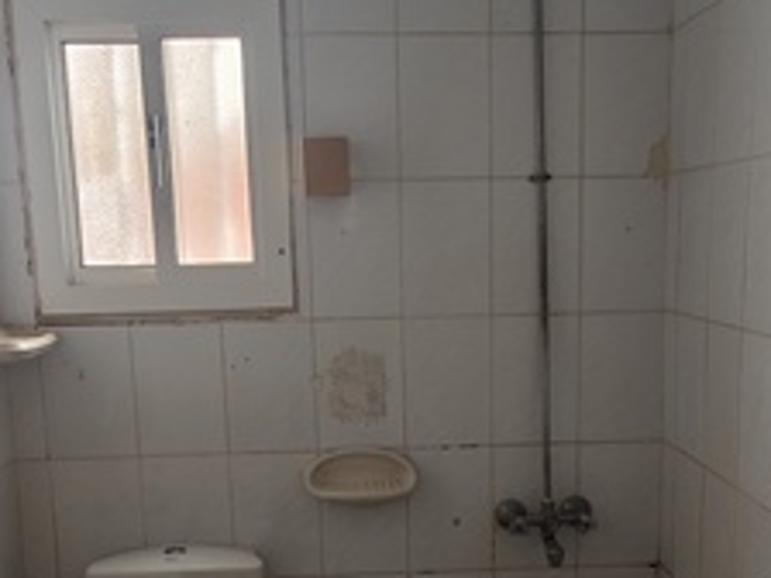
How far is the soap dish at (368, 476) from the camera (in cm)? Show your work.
Opposite edges: (305, 480), (417, 475)
True span ≈ 25.1 cm
Span in pixels = sqrt((417 - 305)^2 + (480 - 475)^2) = 112 px
Focal length ≈ 1040 px
Depth = focal length * true span / span in pixels = 1040 * 25.1 / 112 = 233.1 cm
